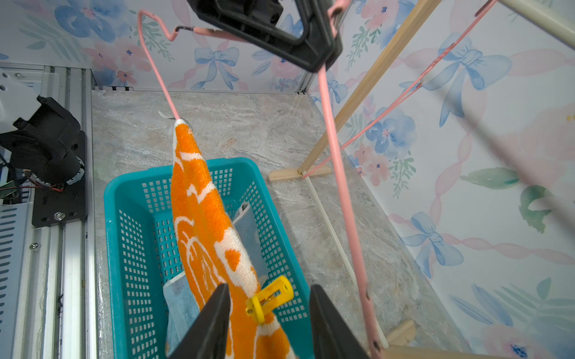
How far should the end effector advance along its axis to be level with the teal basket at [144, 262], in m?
0.188 meters
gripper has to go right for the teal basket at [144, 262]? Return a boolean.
False
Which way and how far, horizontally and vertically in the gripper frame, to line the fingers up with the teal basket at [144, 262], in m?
0.228 meters left and 0.189 meters down
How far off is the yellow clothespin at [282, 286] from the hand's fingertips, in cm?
0.8 centimeters
